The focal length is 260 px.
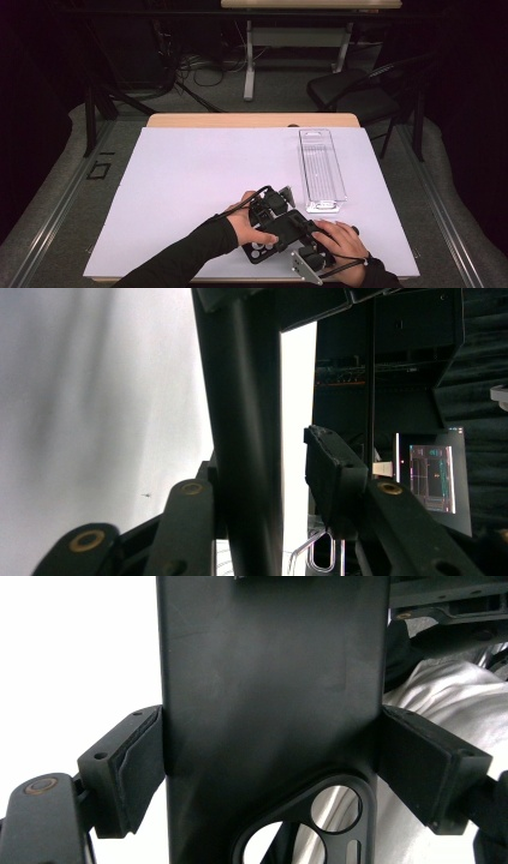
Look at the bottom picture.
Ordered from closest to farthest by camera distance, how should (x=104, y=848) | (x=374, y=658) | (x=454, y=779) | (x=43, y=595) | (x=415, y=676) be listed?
(x=454, y=779), (x=374, y=658), (x=43, y=595), (x=104, y=848), (x=415, y=676)

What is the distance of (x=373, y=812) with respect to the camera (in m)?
0.087

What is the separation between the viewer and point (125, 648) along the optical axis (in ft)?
0.490

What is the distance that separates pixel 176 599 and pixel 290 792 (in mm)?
70

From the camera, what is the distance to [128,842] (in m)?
0.168

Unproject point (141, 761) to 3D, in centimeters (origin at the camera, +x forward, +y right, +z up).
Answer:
(7.3, -3.1, -1.2)

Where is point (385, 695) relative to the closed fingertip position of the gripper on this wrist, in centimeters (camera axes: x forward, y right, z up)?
(17.0, 13.3, 2.9)

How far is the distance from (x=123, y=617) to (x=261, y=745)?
0.391ft

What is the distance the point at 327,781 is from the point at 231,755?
0.032 meters

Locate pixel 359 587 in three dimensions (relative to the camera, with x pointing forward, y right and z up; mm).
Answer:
(78, 32, 40)

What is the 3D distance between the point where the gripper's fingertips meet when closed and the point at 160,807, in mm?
108

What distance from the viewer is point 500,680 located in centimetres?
26.5

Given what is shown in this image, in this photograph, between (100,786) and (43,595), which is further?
(43,595)

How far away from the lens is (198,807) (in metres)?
0.086

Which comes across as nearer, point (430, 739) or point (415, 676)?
point (430, 739)

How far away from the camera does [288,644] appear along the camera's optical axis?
7.9cm

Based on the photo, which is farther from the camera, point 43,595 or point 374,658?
point 43,595

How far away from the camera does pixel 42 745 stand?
0.147 m

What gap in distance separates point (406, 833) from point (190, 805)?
20.2cm

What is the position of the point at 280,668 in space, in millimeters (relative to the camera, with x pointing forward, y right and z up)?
(80, 8, 16)

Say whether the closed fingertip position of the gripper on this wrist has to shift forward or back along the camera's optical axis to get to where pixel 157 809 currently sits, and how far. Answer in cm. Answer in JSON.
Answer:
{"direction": "forward", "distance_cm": 5.8}

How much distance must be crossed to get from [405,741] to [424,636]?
0.359 metres

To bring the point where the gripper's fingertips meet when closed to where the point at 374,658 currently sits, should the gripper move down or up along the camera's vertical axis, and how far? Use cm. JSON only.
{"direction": "up", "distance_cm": 2.1}

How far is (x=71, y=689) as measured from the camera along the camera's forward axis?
0.478 ft

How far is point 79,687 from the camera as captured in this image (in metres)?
0.147

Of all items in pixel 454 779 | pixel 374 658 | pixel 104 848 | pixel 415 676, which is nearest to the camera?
pixel 454 779

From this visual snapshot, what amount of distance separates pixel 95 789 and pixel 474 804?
0.090m
